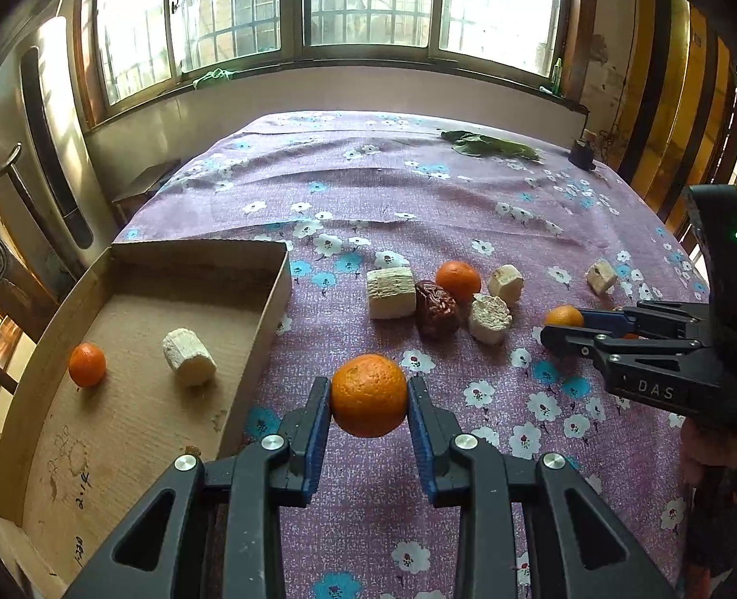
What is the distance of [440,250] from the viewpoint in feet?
0.832

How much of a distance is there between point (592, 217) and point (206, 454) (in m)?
0.513

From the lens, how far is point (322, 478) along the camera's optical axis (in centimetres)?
13.3

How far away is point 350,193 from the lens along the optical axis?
319 millimetres

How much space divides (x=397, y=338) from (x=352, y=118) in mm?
539

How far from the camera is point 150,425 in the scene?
0.135 m

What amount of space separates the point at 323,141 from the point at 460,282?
350mm

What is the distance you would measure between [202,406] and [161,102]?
162.7cm

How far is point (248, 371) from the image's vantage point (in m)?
0.139

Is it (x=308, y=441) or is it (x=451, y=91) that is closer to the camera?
(x=308, y=441)

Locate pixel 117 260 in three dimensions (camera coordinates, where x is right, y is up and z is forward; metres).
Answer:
(-0.250, 0.042, 0.214)

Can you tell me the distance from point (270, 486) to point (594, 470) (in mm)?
192

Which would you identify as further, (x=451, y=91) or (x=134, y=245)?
(x=451, y=91)

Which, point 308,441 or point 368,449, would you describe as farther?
point 368,449

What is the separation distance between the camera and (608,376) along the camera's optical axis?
4.09 inches

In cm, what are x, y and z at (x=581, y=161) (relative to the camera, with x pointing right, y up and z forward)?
(46.8, 30.9, 47.2)

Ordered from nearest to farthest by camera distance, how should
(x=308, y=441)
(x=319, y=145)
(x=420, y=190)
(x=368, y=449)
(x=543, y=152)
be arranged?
(x=308, y=441)
(x=368, y=449)
(x=420, y=190)
(x=319, y=145)
(x=543, y=152)

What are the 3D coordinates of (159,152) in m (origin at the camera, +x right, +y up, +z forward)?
(-1.129, 0.805, 1.157)

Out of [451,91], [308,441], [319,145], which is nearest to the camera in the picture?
[308,441]

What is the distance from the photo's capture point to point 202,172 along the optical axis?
14.13 inches

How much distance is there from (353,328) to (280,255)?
7.4 cm

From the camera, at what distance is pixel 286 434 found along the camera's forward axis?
0.085 meters

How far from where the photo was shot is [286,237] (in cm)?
26.1
